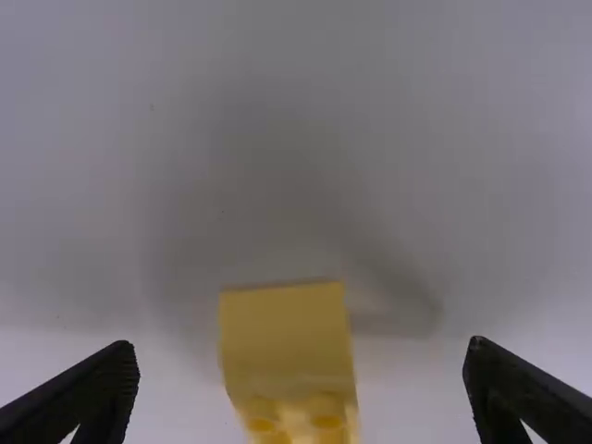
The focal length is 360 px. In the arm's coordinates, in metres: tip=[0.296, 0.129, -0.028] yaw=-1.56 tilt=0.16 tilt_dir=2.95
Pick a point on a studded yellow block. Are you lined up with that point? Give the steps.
Studded yellow block: at (289, 342)
Spot straight below the gripper: (299, 359)
Offset right in the picture: about -0.002 m
Offset up in the picture: about 0.011 m
Picture right, in the arm's axes = (cos(yaw), sin(yaw)) = (cos(-1.56), sin(-1.56)) = (0.011, -1.000)
Picture up, in the arm's axes = (-sin(yaw), cos(yaw)) = (1.000, 0.011)
Move = offset right * picture right + offset up * picture up = -0.002 * (0.011, -1.000) + 0.011 * (1.000, 0.011) = (0.011, 0.002) m
Target = tip + move = (0.296, 0.129) + (0.011, 0.002) = (0.307, 0.131) m
Length of the move = sqrt(0.011^2 + 0.002^2) = 0.011 m
Lined up (within 0.02 m)? 0.011 < 0.02, so yes
